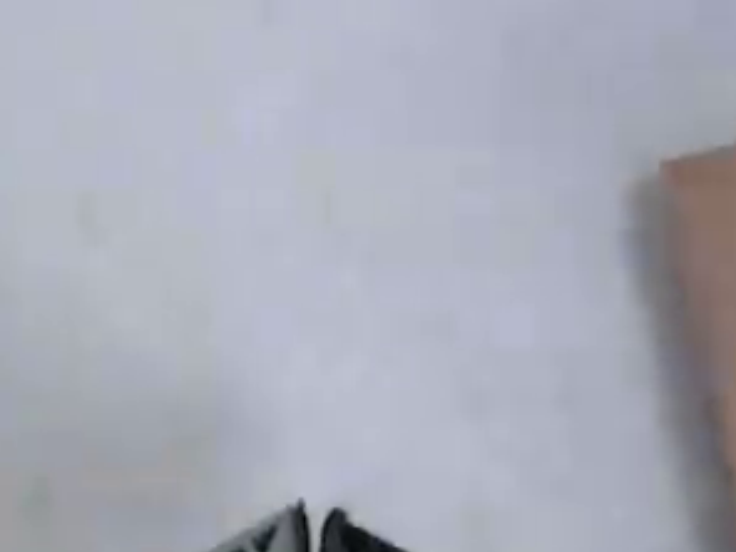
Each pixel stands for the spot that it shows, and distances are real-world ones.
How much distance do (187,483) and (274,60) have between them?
0.180 feet

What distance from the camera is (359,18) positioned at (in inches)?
5.45

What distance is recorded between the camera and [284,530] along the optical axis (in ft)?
0.41

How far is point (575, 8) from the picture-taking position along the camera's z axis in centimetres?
13.7

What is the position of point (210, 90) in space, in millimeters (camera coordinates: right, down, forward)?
(-19, -23, 141)

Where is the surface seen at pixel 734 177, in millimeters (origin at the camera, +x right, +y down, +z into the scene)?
(42, -11, 132)

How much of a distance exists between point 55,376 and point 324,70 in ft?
0.17

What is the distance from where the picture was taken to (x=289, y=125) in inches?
5.52

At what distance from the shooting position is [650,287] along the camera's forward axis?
5.46 inches

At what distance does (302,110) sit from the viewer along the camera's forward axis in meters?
0.14

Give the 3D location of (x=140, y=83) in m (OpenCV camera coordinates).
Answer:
(-0.028, -0.024, 0.141)

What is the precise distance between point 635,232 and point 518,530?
0.132ft

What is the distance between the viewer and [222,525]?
14.6 centimetres

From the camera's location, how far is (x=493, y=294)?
14.0 centimetres

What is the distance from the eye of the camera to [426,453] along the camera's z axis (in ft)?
0.47

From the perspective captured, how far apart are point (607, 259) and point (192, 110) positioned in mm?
54

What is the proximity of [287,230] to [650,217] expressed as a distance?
0.04m

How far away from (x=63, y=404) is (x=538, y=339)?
0.202 feet
